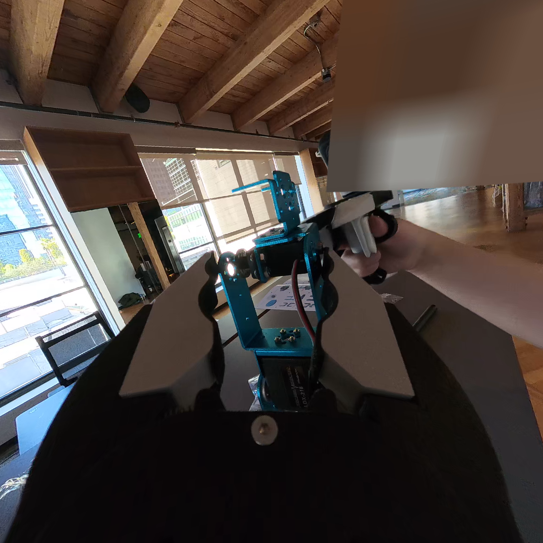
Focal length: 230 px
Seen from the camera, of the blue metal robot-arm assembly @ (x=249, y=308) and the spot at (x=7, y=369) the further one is the spot at (x=7, y=369).
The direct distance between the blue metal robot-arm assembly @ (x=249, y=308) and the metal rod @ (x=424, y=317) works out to 0.5 m.
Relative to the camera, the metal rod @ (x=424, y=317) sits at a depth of 0.5 m.
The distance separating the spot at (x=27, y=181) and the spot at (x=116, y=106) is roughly 1.4 m.
